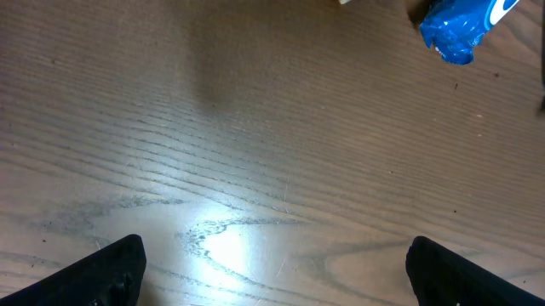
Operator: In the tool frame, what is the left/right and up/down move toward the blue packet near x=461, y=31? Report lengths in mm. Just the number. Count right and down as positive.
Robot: +128, -65
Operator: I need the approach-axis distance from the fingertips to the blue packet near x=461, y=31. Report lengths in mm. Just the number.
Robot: 135
